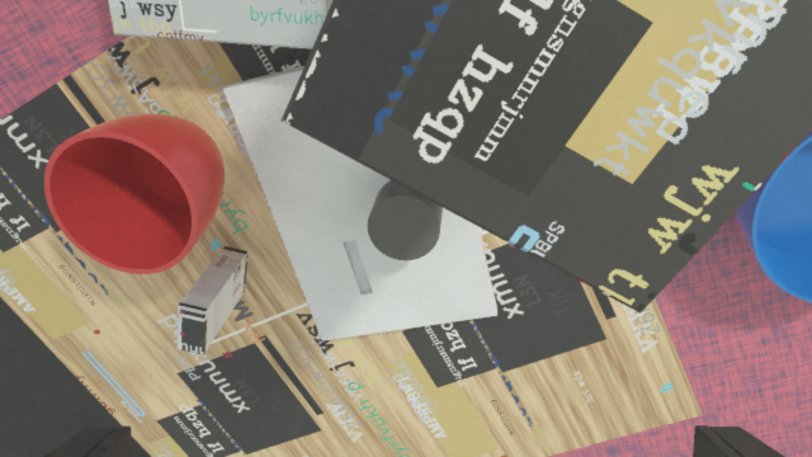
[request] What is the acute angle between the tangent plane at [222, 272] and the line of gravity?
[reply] 0 degrees
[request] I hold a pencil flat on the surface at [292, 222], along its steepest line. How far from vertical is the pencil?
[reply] 90 degrees
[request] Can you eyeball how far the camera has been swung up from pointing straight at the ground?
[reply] 28 degrees
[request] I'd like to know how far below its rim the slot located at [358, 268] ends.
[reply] 4 millimetres
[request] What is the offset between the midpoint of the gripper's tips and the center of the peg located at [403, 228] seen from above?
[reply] 32 millimetres
